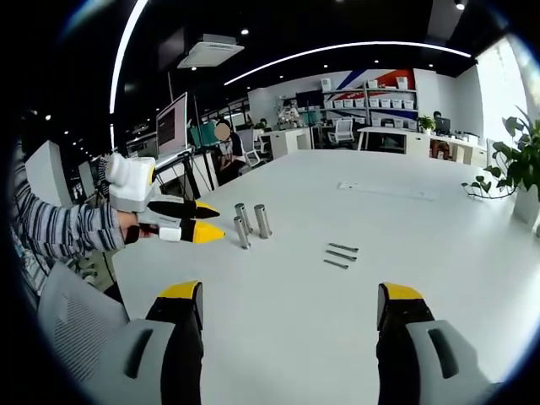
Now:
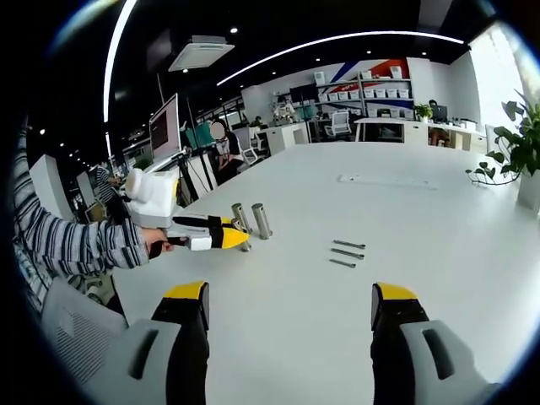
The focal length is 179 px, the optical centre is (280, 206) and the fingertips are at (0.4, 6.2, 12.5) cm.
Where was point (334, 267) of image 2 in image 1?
[328, 268]
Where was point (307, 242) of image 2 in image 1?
[304, 243]
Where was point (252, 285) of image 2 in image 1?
[250, 281]
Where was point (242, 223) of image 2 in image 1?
[244, 221]
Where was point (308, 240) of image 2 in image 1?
[305, 241]
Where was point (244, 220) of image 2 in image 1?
[245, 219]
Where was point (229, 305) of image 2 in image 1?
[226, 299]
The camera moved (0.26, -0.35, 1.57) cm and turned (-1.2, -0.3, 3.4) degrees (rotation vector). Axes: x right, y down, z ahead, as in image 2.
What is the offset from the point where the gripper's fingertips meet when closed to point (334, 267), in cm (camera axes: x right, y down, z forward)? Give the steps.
Same point in image 1: (328, 268)
Lens distortion: small
Without the rotation = (328, 268) rotated by (1.2, 0.3, -3.4) degrees = (332, 261)
Parallax in y = 261 − 267 = -6 px, too small to triangulate
Depth by eye ≈ 22.9 cm
Right of the camera ≈ 7.4 cm
Down from the camera ≈ 8.4 cm
Offset = (right, down, depth) − fingertips = (7.4, 8.4, 22.9) − (0.4, 6.2, 12.5) = (7.0, 2.2, 10.4) cm
Between the fingers? no
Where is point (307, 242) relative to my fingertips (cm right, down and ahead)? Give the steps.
Same point in image 1: (304, 243)
Lens distortion: small
Without the rotation = (304, 243) rotated by (1.2, 0.3, -3.4) degrees = (307, 238)
Parallax in y = 238 − 242 = -4 px, too small to triangulate
Depth by eye ≈ 28.8 cm
Right of the camera = (x − centre x) × depth ÷ focal length = (307 − 280) × 28.8 ÷ 179 = 4.3 cm
Down from the camera = (y − centre y) × depth ÷ focal length = (242 − 206) × 28.8 ÷ 179 = 5.8 cm
Offset = (right, down, depth) − fingertips = (4.3, 5.8, 28.8) − (0.4, 6.2, 12.5) = (3.9, -0.4, 16.3) cm
Between the fingers? no
